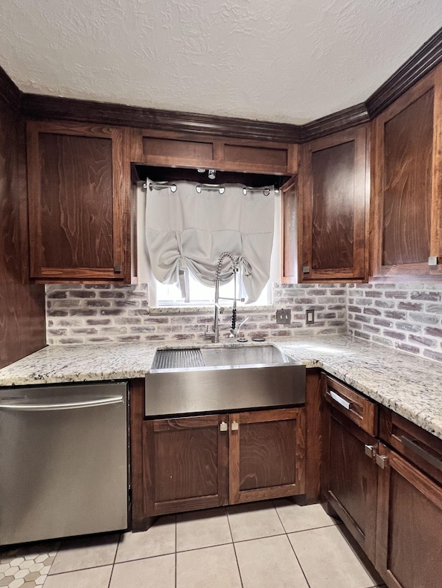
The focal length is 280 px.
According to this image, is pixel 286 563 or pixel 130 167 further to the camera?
pixel 130 167

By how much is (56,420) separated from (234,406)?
35.7 inches

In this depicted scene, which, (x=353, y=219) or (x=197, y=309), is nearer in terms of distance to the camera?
(x=353, y=219)

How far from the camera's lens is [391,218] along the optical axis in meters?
1.53

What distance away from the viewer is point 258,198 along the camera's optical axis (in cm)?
217

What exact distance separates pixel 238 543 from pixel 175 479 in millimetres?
453

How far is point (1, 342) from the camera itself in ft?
4.75

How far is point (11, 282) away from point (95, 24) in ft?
4.18

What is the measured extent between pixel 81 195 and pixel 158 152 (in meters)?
0.54

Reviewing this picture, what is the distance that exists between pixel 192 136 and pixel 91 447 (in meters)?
1.87

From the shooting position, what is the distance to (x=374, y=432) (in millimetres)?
1226

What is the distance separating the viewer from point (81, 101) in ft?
5.26

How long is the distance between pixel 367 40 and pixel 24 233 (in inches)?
77.9

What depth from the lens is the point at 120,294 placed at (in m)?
2.02

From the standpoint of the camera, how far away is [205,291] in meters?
2.23

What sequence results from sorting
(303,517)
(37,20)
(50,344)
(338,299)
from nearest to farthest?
(37,20), (303,517), (50,344), (338,299)

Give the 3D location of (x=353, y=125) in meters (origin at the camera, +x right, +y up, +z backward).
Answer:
(0.81, 1.03, -1.71)

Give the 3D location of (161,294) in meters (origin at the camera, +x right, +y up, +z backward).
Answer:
(-0.46, -0.01, -2.18)

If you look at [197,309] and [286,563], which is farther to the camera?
[197,309]

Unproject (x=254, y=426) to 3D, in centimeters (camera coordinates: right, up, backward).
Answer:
(19, -76, -160)

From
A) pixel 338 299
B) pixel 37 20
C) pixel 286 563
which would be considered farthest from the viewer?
pixel 338 299

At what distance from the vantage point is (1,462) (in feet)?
4.43

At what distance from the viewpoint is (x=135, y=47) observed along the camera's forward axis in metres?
1.24
